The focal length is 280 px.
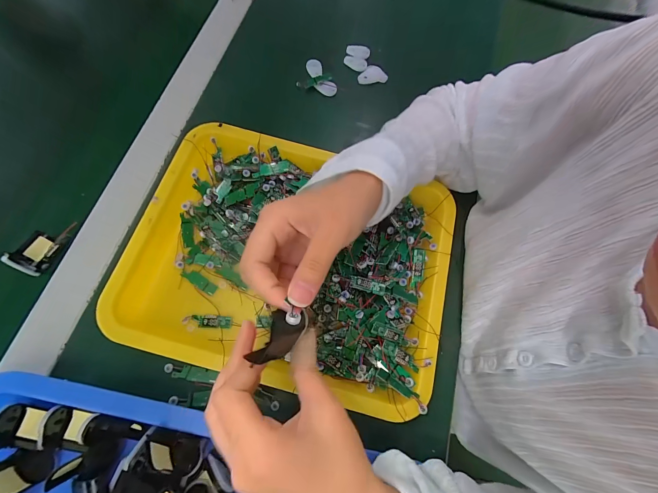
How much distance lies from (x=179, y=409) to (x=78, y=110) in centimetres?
198.5

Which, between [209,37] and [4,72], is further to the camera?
[4,72]

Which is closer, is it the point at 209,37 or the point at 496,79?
the point at 496,79

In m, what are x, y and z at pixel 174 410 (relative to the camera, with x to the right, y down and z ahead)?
(-0.134, 0.142, 0.245)

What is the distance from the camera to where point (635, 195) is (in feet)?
0.580

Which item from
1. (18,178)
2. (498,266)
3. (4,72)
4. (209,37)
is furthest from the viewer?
(18,178)

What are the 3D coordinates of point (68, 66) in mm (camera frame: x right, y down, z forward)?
(-1242, -862, 1355)

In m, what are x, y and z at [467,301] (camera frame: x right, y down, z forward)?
(0.143, 0.057, 0.293)

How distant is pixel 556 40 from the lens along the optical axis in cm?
82.6

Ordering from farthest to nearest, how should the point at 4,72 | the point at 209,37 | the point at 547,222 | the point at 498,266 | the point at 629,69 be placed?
the point at 4,72 → the point at 209,37 → the point at 498,266 → the point at 547,222 → the point at 629,69

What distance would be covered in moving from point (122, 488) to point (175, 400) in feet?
0.229

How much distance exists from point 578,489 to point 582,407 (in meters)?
0.059

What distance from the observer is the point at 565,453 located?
7.93 inches

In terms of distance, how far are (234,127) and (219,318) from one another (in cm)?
22.6

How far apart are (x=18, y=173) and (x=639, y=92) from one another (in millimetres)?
2451

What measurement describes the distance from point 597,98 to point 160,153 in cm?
134.6

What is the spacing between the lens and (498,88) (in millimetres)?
253

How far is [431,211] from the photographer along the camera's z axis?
0.336 metres

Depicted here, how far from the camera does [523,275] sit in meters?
0.246

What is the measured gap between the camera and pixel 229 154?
357mm

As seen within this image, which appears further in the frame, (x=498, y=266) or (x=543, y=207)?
(x=498, y=266)

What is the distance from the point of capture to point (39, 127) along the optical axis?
150.5 cm

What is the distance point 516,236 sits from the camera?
0.244 m
